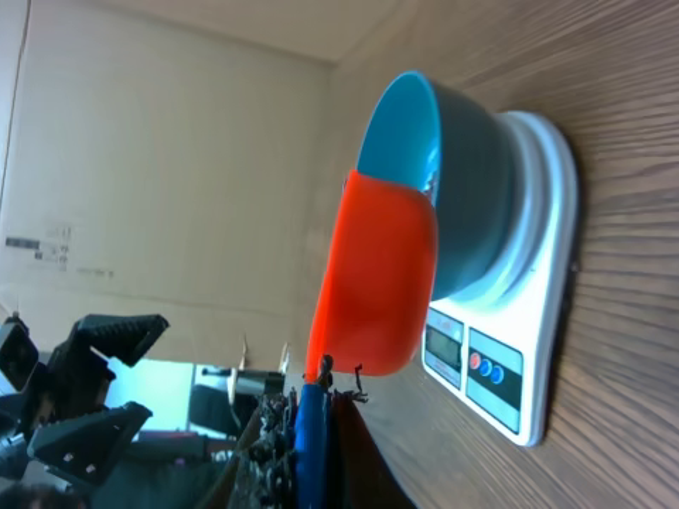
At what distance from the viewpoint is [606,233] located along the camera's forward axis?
0.271 meters

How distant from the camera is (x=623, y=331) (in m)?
0.251

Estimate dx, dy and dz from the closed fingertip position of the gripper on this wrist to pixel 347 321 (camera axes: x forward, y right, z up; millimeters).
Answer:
(25, 6, 17)

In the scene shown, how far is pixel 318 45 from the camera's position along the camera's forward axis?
3.059 feet

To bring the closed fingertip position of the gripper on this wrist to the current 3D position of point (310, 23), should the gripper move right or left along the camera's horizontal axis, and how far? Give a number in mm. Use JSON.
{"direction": "left", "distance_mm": 50}

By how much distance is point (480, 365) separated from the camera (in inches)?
13.43

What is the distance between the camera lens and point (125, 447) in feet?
1.132

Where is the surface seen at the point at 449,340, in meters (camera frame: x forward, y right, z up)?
(0.386, 0.091, -0.071)

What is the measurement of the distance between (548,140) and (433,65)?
291 millimetres

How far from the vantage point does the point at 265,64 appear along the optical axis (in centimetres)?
100.6

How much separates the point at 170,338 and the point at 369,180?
105.9 cm

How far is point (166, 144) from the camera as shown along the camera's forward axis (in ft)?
3.248

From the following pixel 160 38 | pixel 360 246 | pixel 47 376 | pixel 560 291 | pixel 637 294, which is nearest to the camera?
pixel 360 246

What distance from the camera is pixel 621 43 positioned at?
27.8 centimetres

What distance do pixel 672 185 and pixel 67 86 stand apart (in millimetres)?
1036

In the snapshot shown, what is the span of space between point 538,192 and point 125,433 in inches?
13.25

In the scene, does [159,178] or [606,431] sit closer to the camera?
[606,431]

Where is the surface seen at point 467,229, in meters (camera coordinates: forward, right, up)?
(0.268, 0.074, 0.014)

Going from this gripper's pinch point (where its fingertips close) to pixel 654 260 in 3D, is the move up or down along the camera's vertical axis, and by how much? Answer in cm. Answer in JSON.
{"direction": "up", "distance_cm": 3.1}

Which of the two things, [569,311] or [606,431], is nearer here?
[606,431]

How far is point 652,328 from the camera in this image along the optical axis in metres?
0.236

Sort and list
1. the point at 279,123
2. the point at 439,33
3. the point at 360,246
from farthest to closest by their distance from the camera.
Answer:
1. the point at 279,123
2. the point at 439,33
3. the point at 360,246

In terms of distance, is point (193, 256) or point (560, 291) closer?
point (560, 291)

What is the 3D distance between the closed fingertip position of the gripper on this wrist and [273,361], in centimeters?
111.2

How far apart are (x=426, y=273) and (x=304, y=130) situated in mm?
996

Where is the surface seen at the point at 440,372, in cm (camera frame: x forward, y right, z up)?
(40.0, 8.7, -10.2)

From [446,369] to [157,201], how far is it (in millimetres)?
827
